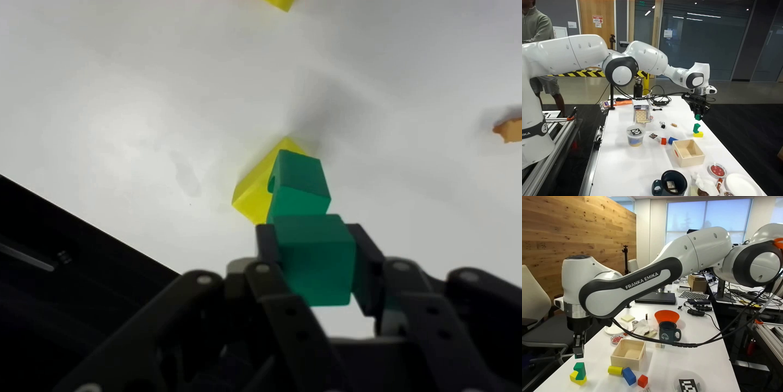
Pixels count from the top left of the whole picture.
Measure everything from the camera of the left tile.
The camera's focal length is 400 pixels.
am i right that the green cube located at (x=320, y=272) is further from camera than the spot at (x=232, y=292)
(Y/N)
Y
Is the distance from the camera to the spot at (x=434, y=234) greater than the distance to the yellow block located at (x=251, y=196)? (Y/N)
Y
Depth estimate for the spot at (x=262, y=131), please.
around 29.6 cm
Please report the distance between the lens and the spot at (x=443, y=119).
around 28.8 cm
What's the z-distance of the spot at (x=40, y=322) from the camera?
around 136.5 cm
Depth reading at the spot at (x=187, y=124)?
around 29.5 cm
